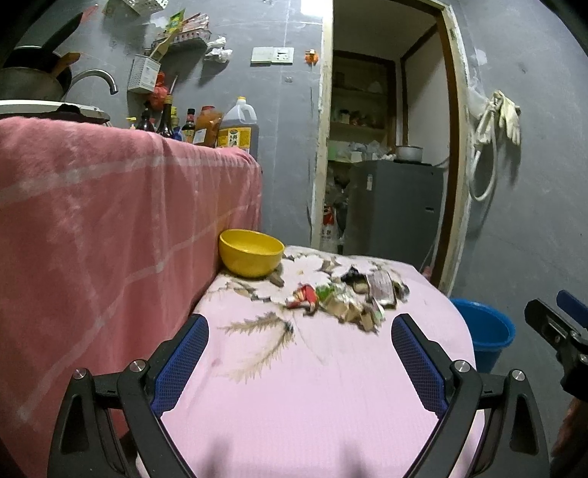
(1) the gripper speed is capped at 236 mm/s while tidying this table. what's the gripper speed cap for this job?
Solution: the gripper speed is capped at 236 mm/s.
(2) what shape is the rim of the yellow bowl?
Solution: round, roughly circular
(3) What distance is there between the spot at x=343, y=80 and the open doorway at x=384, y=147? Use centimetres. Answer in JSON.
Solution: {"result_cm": 78.0}
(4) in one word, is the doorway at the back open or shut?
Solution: open
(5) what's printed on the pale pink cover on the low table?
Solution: flowers and leaves
